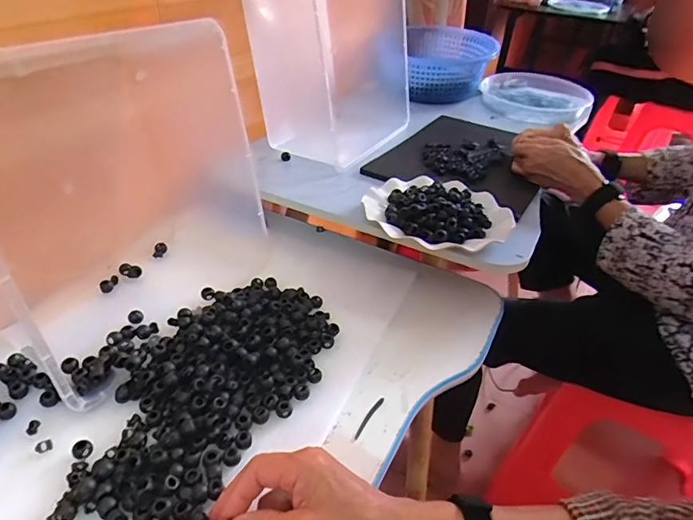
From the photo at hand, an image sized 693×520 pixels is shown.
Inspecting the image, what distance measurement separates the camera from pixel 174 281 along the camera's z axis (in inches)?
24.75

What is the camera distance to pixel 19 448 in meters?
0.407

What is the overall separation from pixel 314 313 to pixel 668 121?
1.744 meters

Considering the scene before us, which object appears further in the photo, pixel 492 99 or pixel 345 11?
pixel 492 99

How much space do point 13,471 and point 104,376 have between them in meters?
0.098

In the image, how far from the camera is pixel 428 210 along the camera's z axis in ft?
1.941

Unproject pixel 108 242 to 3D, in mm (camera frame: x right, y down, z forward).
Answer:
(-296, -21, 593)

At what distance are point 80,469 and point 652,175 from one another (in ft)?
2.940

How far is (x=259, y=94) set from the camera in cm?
76.7

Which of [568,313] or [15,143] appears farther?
[568,313]

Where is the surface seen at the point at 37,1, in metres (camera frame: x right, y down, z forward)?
(-0.317, -0.265, 0.488)

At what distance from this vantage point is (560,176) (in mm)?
693

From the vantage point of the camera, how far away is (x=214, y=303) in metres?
0.542

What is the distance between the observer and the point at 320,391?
0.475m

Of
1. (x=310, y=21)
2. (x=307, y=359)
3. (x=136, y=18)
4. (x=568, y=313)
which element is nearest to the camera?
(x=307, y=359)

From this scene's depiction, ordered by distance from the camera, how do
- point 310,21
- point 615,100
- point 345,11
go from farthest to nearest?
point 615,100 → point 345,11 → point 310,21

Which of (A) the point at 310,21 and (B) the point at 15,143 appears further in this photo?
(A) the point at 310,21

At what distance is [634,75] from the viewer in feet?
5.832

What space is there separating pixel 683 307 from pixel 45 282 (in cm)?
76.0

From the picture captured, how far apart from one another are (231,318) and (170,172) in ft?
0.778

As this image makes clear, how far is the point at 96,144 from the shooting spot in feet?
1.859

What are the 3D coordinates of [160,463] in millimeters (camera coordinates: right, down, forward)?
(-152, 167, 390)

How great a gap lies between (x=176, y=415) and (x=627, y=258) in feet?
1.905
